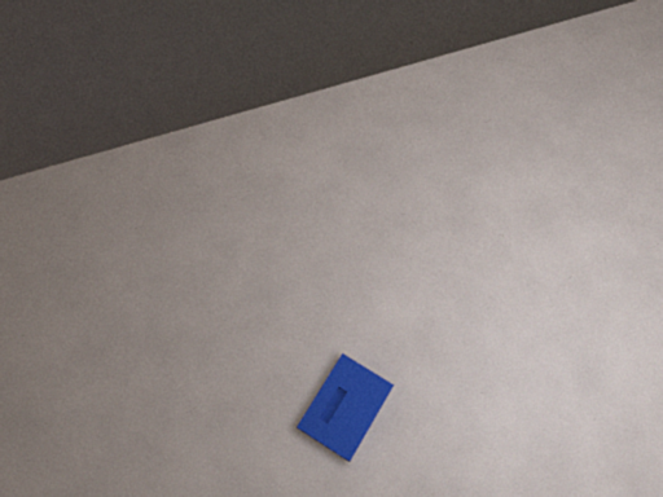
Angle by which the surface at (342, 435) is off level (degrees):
0 degrees
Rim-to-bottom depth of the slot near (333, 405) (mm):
6 mm
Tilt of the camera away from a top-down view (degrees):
22 degrees
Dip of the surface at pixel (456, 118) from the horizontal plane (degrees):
0 degrees
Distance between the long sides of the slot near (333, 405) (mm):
11 mm
